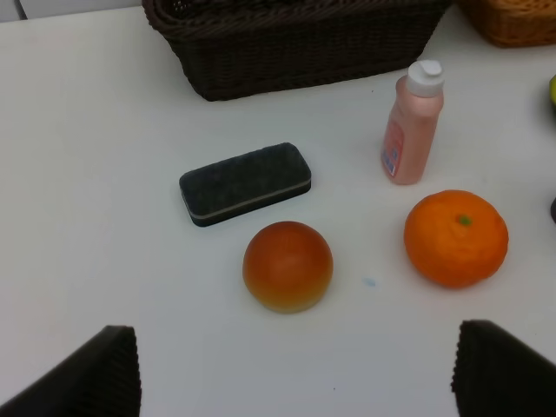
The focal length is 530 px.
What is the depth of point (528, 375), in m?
0.093
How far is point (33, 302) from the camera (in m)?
0.368
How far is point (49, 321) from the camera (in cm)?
36.0
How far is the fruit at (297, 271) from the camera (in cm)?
35.7
